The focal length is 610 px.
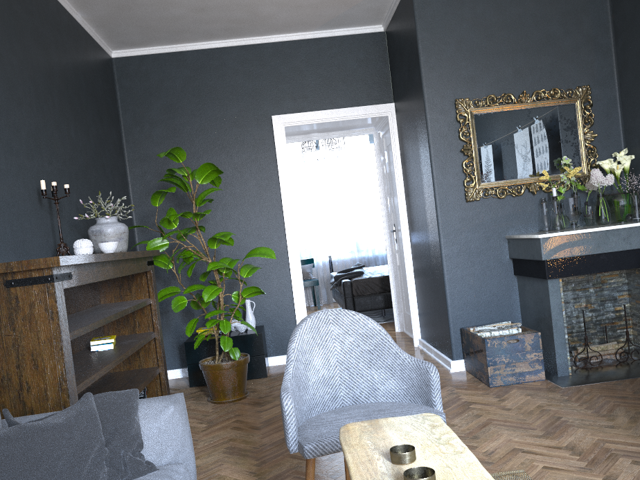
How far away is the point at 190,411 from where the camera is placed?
4.34m

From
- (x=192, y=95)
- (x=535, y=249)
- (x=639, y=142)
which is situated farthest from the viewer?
(x=192, y=95)

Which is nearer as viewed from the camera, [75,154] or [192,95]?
[75,154]

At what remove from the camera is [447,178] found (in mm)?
4613

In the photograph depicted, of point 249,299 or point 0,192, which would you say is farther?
point 249,299

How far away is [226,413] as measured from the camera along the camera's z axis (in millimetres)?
4174

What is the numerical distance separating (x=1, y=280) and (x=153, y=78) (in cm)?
359

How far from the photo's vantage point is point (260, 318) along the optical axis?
223 inches

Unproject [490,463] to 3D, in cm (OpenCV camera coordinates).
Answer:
(78, 103, 278)

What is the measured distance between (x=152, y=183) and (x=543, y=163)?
11.0ft

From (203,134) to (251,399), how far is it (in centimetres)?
248

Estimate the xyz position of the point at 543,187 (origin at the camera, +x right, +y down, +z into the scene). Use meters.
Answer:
(1.68, -0.40, 4.62)

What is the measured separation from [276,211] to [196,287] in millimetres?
1355

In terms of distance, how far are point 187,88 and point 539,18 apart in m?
3.03

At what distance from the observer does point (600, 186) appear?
4.68m

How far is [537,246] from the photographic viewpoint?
410cm

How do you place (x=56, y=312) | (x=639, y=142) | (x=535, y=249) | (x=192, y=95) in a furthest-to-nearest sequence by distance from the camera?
(x=192, y=95)
(x=639, y=142)
(x=535, y=249)
(x=56, y=312)

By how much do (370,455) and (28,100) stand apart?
2.96m

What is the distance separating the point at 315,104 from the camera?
5700 millimetres

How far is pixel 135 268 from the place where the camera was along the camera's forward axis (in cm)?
374

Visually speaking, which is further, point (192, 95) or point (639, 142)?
point (192, 95)

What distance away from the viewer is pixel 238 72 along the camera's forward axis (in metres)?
5.66

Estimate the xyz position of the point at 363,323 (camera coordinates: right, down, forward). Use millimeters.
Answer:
(185, 357, 2606)
